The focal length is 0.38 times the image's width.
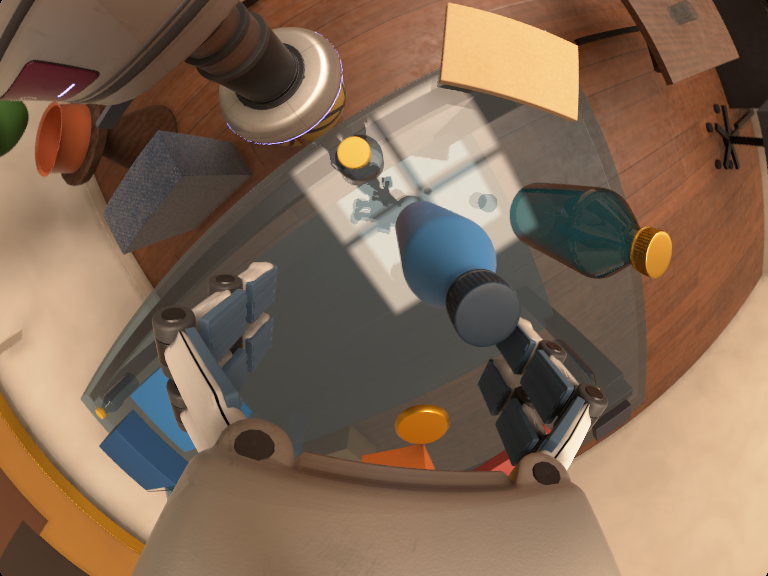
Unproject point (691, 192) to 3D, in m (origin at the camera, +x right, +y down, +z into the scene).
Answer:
(1.843, -0.572, 0.942)

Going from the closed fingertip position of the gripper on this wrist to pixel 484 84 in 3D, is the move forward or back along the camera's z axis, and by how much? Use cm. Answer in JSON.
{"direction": "forward", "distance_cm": 13.4}

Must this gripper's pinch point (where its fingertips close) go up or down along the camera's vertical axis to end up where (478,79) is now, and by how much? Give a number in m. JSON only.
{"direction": "up", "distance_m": 0.281}

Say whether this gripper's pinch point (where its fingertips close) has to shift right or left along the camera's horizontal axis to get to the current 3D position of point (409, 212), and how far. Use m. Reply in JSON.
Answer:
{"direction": "right", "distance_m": 0.024}

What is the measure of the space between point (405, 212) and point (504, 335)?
0.212 m

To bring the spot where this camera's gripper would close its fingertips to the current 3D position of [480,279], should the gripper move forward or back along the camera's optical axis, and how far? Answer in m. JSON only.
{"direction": "back", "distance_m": 0.029}

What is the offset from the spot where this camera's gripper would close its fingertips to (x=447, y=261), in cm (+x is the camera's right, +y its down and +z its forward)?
(3.3, -3.7, 0.7)

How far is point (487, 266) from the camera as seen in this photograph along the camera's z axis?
151mm

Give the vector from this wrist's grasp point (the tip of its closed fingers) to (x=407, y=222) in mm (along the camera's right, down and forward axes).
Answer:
(19, -80, 98)

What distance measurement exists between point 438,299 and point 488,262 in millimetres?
36

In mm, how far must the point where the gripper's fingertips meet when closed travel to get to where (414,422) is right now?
385

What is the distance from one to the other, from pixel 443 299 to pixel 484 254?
0.036m

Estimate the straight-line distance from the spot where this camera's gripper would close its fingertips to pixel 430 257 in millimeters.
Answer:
52

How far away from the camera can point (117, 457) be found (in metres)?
0.500

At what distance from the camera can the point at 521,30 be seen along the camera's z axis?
0.245 metres

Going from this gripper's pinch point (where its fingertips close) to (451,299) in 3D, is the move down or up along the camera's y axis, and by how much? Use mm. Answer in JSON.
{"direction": "up", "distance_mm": 18}

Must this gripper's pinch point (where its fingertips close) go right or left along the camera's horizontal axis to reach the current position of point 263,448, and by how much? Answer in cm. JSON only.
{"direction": "left", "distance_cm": 2.4}

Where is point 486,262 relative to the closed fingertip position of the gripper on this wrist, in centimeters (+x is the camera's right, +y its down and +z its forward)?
(5.5, -3.7, 0.6)

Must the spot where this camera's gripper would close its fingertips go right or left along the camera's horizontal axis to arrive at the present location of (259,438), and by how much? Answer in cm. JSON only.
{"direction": "left", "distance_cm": 2.5}

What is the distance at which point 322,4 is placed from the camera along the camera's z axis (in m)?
0.749
